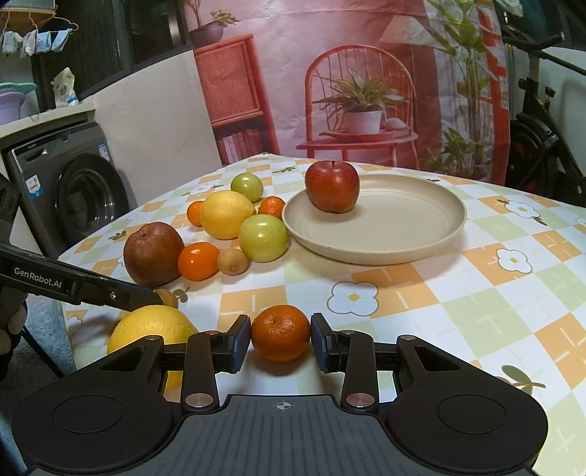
To get the tangerine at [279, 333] to the beige plate at [403, 219], which way does it have to go in the frame: down or up? -> up
If a person carried the tangerine to the washing machine at [70, 184], would they be moving it farther from the camera or closer to the camera? -> farther
Does sliding the washing machine at [70, 184] across to the yellow fruit at [224, 210] bring it closer to the camera or take it farther from the camera? -> closer
To put the yellow fruit at [224, 210] where the red apple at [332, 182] is, should it go right or left in the photo? -> right
